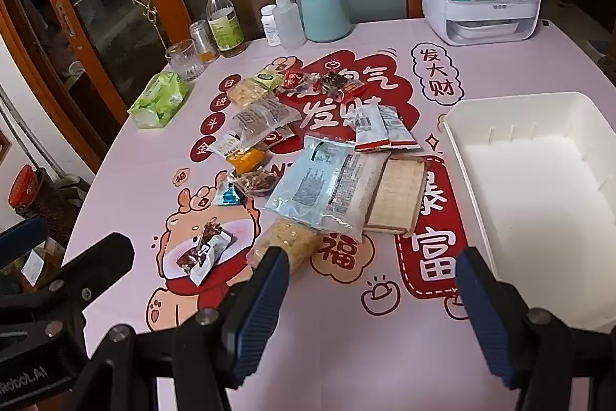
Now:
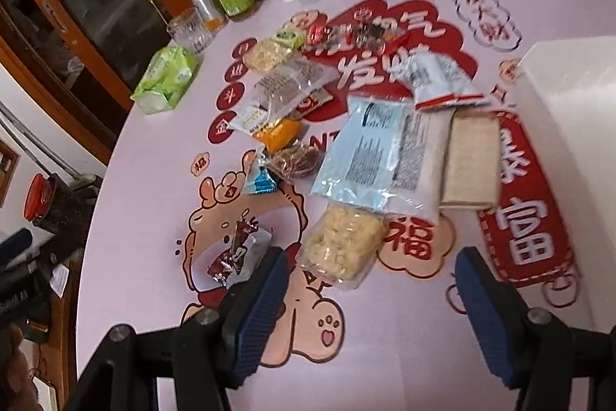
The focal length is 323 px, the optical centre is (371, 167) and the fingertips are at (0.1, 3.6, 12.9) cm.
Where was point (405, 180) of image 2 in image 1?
[338, 205]
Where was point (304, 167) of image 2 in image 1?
[262, 187]
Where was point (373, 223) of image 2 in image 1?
[308, 235]
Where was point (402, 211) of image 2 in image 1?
[333, 228]
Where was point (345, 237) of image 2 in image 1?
[286, 244]
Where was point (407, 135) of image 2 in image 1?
[345, 170]
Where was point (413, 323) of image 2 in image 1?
[332, 319]
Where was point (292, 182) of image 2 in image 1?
[252, 198]
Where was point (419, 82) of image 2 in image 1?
[361, 129]
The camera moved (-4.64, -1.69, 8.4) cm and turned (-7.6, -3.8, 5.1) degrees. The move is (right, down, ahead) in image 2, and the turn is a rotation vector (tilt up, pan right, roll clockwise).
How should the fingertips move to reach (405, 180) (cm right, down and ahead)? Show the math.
In image 1: (338, 205)
Lens distortion: small
Corrected for the turn = (338, 205) rotated by (7.6, 3.8, -5.1) degrees = (361, 164)
Parallax in x = 361 - 405 = -44 px
Pixels from centre = 361 - 371 = -10 px
Depth = (focal length * move right - pixels from centre * move ahead) / parallax = (323 * (-4.64) - (-10) * 8.4) / (-44) = (-1498.72 - (-84)) / (-44) = -1414.72 / (-44) = 32.2 cm
Right of the camera = (x - centre x) * depth / focal length = (405 - 371) * 32.2 / 323 = 3.4 cm
Down from the camera = (y - centre y) * depth / focal length = (180 - 167) * 32.2 / 323 = 1.3 cm
From the fingertips = (right, down, depth) - fingertips = (3.4, 1.3, 32.2) - (0.1, 3.6, 12.9) = (3.3, -2.3, 19.3) cm
Between the fingers? no
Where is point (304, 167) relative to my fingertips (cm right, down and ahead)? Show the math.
In image 1: (262, 187)
Lens distortion: too large to triangulate
Depth by eye ≈ 35.4 cm
Right of the camera ≈ -7.5 cm
Down from the camera ≈ -0.1 cm
From the fingertips = (right, down, depth) - fingertips = (-7.5, -0.1, 35.4) - (0.1, 3.6, 12.9) = (-7.6, -3.7, 22.5) cm
Between the fingers? no
